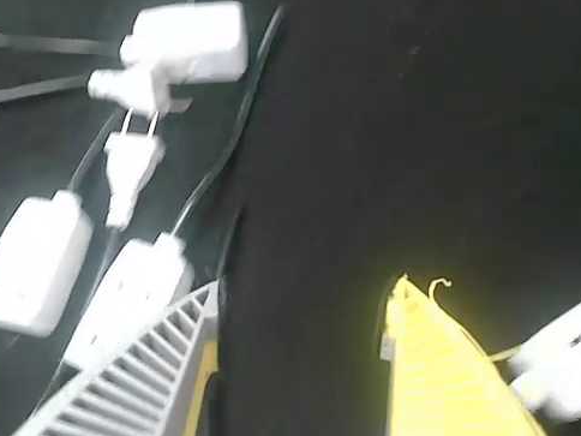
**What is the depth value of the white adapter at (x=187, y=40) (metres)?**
0.243 m

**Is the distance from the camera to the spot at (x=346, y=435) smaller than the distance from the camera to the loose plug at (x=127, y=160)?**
Yes

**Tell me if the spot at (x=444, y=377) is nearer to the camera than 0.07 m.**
No

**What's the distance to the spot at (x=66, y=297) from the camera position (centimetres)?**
21.8 cm

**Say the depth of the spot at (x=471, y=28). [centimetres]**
27.6 cm

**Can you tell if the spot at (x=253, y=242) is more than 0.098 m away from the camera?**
Yes

